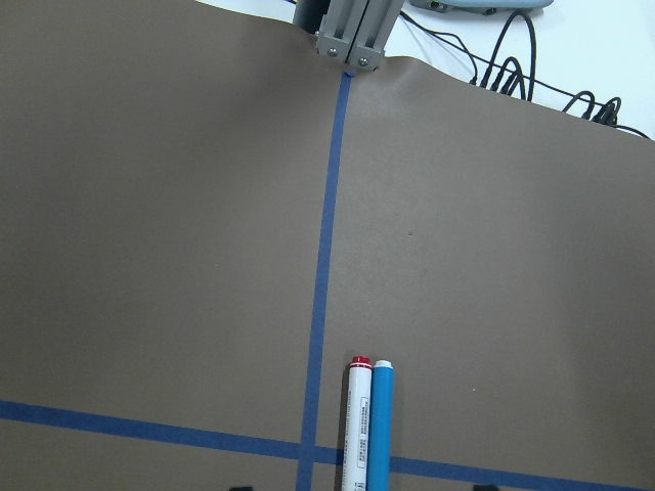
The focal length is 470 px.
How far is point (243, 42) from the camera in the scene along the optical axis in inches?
18.45

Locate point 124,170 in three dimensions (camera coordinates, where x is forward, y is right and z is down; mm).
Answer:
(372, -159, -61)

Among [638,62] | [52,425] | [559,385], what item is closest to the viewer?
[52,425]

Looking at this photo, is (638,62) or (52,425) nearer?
(52,425)

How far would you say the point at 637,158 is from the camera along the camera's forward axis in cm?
55.1

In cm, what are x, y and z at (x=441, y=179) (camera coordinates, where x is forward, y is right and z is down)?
(45.6, 10.9, -6.5)

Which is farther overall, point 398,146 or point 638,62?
point 638,62

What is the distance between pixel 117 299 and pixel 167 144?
13.8 centimetres

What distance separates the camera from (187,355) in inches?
12.67

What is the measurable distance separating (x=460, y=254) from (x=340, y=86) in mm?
204

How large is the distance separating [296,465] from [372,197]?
0.745ft

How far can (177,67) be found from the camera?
43.4cm

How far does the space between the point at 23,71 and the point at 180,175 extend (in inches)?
6.23

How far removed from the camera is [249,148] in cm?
41.3

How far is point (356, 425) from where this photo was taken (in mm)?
317

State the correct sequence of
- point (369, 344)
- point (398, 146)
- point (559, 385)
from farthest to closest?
point (398, 146) > point (559, 385) > point (369, 344)

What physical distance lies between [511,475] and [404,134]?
0.310 metres

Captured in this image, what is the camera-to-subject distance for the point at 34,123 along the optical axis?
14.58 inches

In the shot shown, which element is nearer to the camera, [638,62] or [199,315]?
[199,315]

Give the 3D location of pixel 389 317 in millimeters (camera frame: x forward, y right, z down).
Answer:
(375, 49, 55)

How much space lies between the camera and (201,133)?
0.407m

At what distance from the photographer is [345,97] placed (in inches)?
18.54

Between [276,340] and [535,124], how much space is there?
387mm
